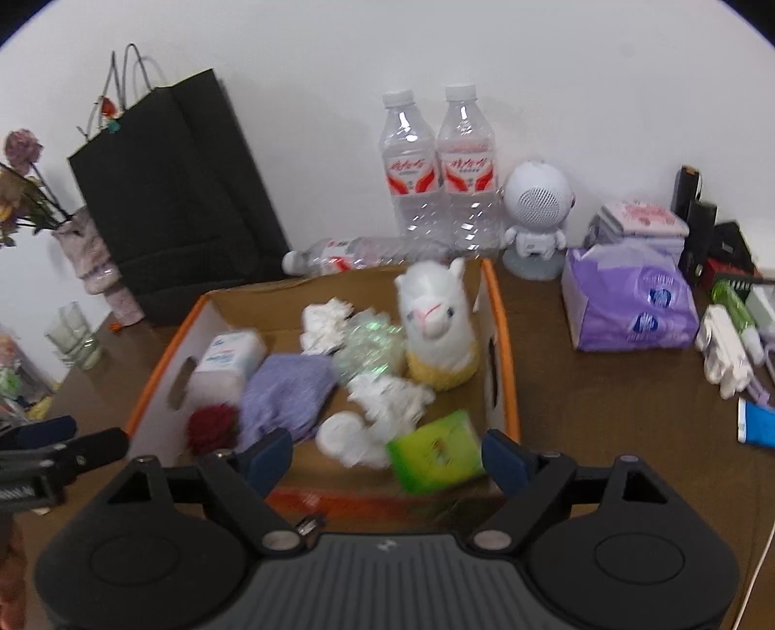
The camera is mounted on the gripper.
Q1. If the wrist camera rolled 180 degrees about its lens axis, on which side of the white soft toy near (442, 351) would the purple tissue pack appear, right or left?
A1. Left

Q2. If you numbered the white soft toy and the purple tissue pack from right to left, which would get number 1: the white soft toy or the purple tissue pack?
A2. The purple tissue pack

Q3. Would it be wrong to say the white robot-shaped speaker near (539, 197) is in the left half of the picture?
A3. Yes

Q4. Which of the image's two halves, left or right, should you print if you want the white robot-shaped speaker out of the print?
A4. Left

Q5. Suppose you tipped the photo onto its side so its top edge faced right. Which of the white robot-shaped speaker or the white soft toy would sit nearer the left edge?
A5. The white soft toy

